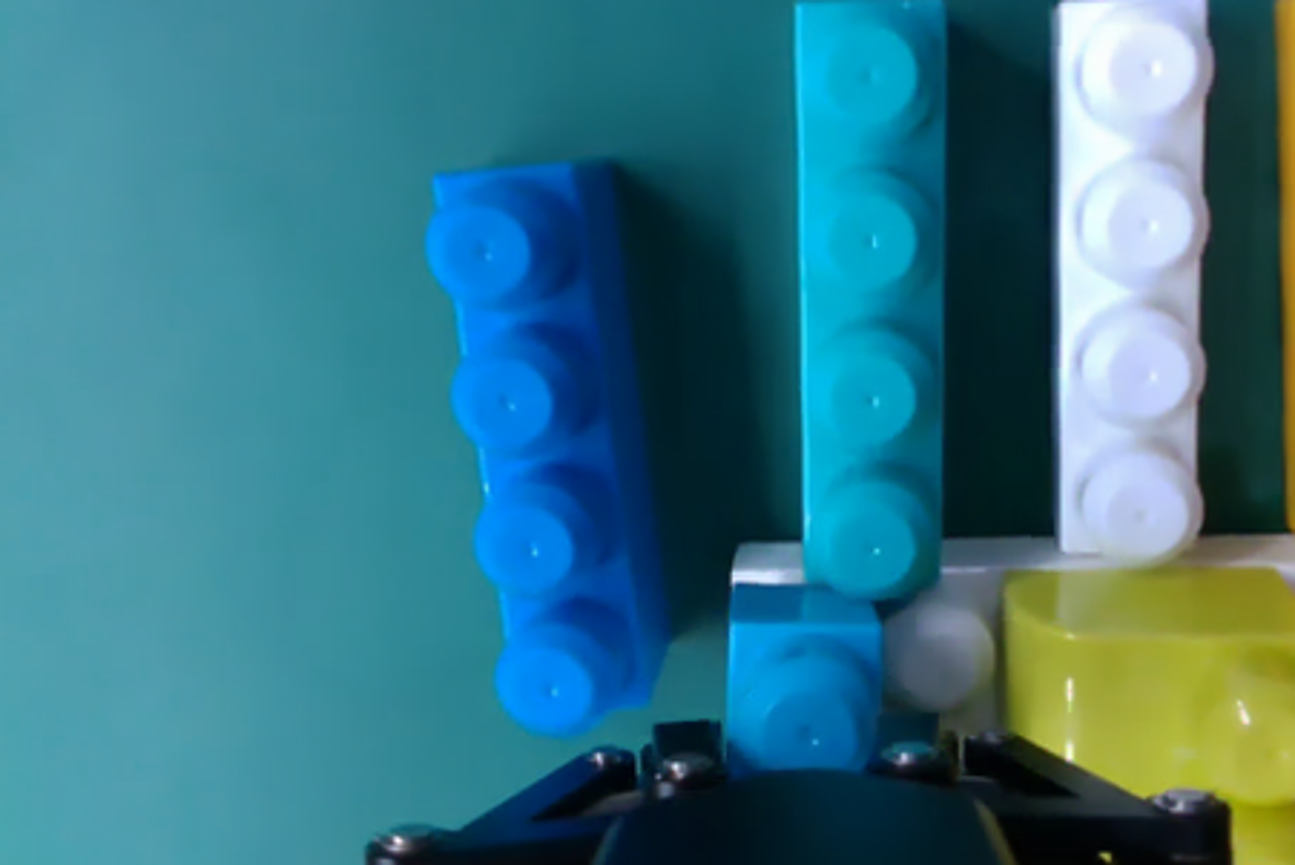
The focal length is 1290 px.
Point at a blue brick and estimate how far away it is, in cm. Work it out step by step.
Position in the image: (524, 239)
Edge pixels: (514, 172), (584, 728)
Apparent size = sqrt((584 - 514)**2 + (728 - 172)**2) = 560 px
Real size ~ 12.0 cm
Depth = focal length * real size / apparent size = 1290 * 12.0 / 560 = 27.6 cm
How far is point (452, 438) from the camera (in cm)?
33.4
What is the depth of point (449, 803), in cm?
35.8
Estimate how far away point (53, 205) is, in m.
0.326
